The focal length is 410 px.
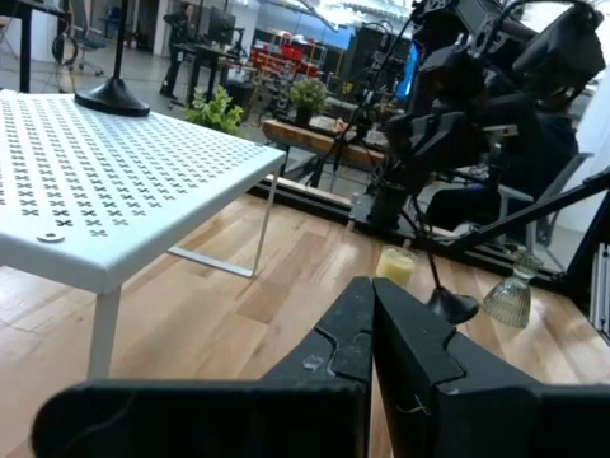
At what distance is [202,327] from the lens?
1.289ft

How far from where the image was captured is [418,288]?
1.988 feet

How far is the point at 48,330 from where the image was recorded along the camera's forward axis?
1.148 feet

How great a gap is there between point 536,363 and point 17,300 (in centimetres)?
55.9

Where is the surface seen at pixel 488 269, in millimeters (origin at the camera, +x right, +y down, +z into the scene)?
(349, 76, 757)

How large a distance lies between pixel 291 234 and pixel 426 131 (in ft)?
0.97

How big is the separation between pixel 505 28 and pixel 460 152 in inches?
6.51

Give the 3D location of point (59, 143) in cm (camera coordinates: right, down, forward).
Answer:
(-17.4, -6.1, 30.4)

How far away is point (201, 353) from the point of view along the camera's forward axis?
1.184 ft

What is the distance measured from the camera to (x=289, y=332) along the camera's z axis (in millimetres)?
413

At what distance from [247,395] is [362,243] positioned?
26.10 inches

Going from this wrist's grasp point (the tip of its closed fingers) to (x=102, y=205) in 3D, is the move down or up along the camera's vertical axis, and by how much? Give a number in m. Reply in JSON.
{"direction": "up", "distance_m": 0.032}

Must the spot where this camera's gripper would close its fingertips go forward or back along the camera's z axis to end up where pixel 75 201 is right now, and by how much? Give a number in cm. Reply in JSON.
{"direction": "forward", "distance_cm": 11.3}

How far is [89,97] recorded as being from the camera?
409 millimetres

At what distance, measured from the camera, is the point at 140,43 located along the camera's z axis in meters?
4.00

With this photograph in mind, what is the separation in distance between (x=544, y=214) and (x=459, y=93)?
40.9cm

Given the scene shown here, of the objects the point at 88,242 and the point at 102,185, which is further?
the point at 102,185

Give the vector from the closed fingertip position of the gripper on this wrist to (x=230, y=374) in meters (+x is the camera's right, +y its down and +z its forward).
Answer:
(-0.078, 0.100, 0.235)

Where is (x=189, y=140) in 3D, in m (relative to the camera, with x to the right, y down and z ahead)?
(-0.108, -0.084, 0.399)

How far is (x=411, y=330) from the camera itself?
0.243ft

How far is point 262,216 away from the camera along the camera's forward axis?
2.280 ft

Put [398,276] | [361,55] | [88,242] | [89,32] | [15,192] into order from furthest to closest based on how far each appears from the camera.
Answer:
[89,32] → [361,55] → [398,276] → [15,192] → [88,242]

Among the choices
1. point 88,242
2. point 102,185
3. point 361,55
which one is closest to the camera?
point 88,242

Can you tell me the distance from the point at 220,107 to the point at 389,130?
271 mm

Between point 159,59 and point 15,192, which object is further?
point 159,59

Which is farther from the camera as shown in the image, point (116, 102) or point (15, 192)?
point (116, 102)

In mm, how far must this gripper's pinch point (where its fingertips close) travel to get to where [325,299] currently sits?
385
